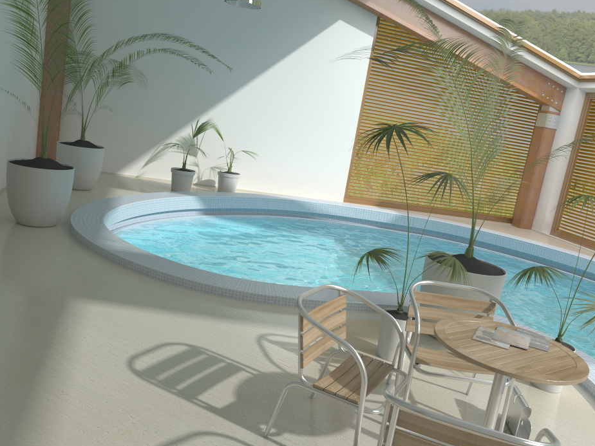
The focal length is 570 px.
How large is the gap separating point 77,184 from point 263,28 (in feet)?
14.7

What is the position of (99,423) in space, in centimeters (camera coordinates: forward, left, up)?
(277, 96, -97)

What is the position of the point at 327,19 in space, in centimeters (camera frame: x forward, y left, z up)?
(1065, -56, 379)

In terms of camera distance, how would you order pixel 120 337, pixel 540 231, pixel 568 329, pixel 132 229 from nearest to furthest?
pixel 120 337 → pixel 568 329 → pixel 132 229 → pixel 540 231

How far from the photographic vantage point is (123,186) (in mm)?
9271

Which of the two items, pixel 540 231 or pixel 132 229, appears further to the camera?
pixel 540 231

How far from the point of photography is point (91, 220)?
6367 millimetres

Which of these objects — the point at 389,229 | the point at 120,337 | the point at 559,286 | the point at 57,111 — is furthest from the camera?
the point at 389,229

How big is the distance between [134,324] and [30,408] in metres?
1.22

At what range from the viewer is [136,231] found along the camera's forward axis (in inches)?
299

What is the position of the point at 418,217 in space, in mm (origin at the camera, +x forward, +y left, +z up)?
(10884, -2302, 110)

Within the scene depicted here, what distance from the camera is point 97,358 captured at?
342cm

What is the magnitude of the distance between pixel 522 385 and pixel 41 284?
12.1 ft

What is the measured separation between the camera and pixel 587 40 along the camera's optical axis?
16.0 metres

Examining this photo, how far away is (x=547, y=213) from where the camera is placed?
12.1 meters

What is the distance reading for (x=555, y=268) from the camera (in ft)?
32.7

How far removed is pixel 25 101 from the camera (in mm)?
8285

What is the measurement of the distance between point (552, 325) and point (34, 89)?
8062 millimetres

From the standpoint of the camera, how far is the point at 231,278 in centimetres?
512

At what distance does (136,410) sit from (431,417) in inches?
66.4

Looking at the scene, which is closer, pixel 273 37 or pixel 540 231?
pixel 273 37

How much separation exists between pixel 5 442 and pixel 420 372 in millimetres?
2076

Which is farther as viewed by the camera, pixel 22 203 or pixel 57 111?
pixel 57 111
